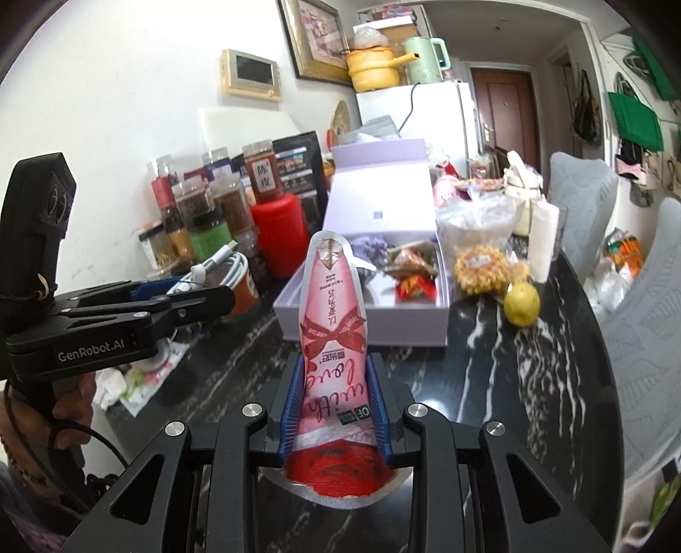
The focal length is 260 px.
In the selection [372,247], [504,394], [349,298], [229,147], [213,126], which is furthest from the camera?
[229,147]

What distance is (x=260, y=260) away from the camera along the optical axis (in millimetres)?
471

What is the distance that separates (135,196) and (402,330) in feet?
1.754

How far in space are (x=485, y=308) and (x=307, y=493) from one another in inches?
13.55

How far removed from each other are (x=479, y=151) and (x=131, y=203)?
3.971ft

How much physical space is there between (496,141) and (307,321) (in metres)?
4.088

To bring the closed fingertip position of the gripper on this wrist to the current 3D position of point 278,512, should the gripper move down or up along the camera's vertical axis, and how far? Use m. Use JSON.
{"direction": "down", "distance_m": 0.158}

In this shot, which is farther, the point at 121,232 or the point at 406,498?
the point at 121,232

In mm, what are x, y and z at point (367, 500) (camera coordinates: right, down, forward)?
(13, 83, 79)

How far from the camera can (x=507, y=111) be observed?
7.866ft

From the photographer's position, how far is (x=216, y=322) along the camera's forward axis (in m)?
0.435

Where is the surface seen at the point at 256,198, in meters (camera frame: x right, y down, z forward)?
(-0.151, -0.175, 0.466)

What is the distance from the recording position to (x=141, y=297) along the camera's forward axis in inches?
6.00

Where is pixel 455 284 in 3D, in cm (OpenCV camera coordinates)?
(18.5, -0.9, 37.4)

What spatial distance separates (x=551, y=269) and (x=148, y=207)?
0.795 m

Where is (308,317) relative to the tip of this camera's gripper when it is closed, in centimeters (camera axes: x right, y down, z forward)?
(-1.5, -2.3, 0.5)

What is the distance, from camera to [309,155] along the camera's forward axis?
1.687 feet

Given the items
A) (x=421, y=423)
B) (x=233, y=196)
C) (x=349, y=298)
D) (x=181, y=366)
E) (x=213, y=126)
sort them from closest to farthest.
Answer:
(x=421, y=423) < (x=349, y=298) < (x=181, y=366) < (x=233, y=196) < (x=213, y=126)

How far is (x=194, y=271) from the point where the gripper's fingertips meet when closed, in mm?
119

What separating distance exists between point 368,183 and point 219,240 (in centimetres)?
34.0

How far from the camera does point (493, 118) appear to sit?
258.0 centimetres

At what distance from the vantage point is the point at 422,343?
305 mm

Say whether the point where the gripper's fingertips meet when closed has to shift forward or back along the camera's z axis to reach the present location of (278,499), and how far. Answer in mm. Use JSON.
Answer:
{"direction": "forward", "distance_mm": 47}

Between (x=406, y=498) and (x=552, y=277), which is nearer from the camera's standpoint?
(x=406, y=498)

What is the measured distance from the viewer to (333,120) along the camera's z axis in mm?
666

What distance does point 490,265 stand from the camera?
1.105 feet

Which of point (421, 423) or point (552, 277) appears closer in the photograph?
point (421, 423)
